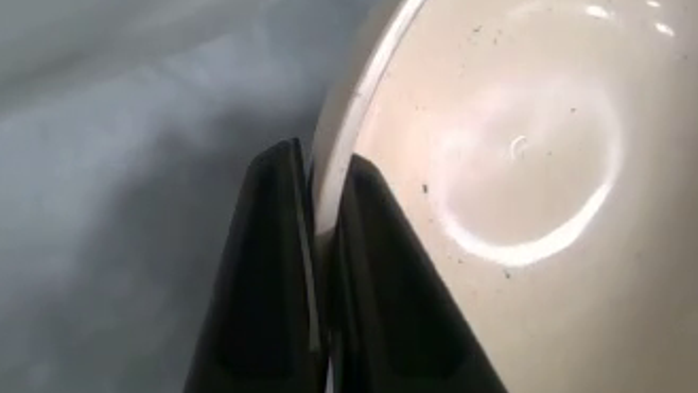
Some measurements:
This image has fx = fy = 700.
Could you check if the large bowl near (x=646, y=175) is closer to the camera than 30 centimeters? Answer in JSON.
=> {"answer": true}
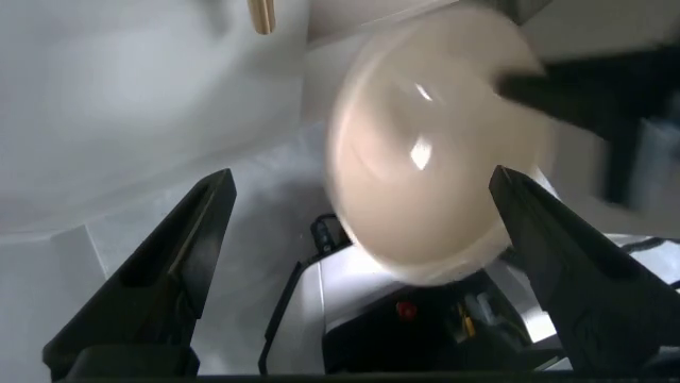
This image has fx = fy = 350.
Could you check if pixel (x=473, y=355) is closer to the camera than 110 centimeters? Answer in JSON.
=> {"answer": true}
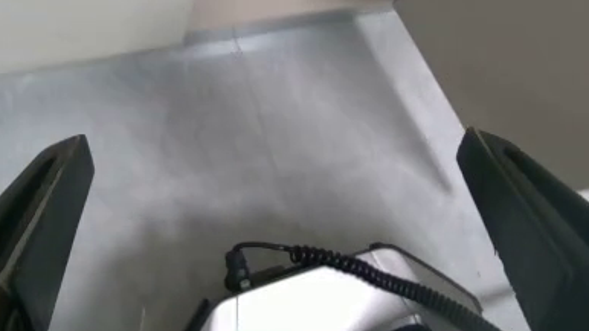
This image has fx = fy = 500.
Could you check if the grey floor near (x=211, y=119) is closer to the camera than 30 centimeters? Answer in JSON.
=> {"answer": false}
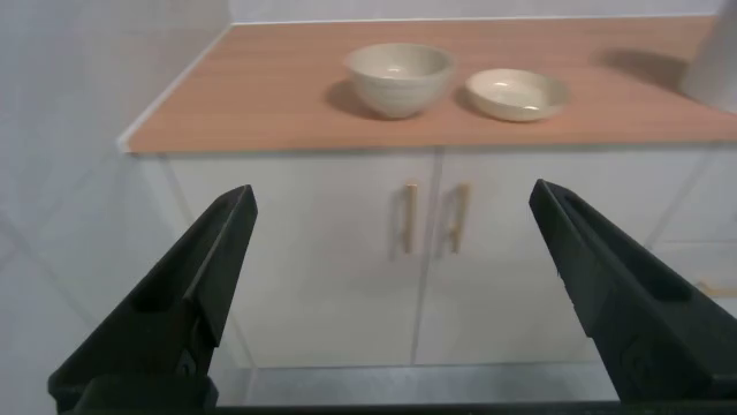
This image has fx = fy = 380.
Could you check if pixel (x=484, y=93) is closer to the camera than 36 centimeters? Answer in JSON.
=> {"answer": false}
